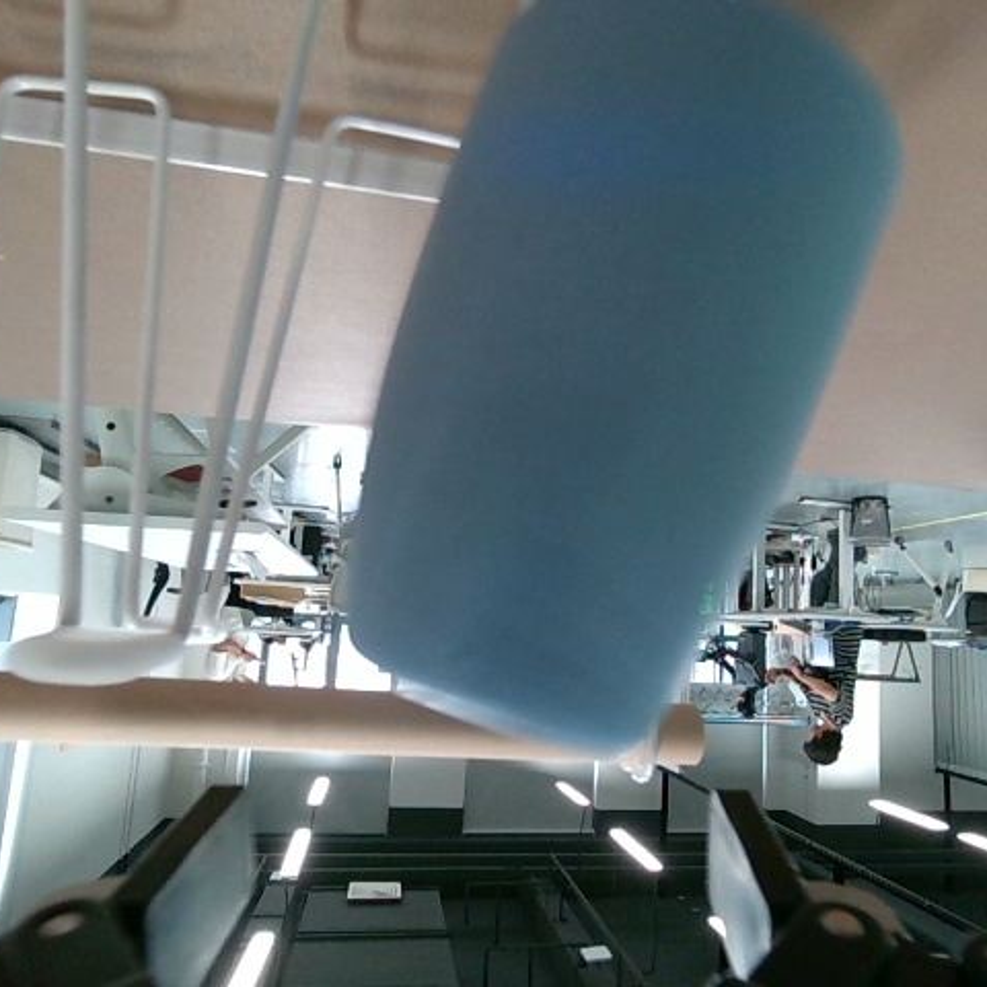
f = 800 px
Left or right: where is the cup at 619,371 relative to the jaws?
Confirmed: right.

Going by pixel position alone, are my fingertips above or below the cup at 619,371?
The fingertips appear below the cup at 619,371 in the photo.

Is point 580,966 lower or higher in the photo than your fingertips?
In the photo, point 580,966 appears lower than the fingertips.

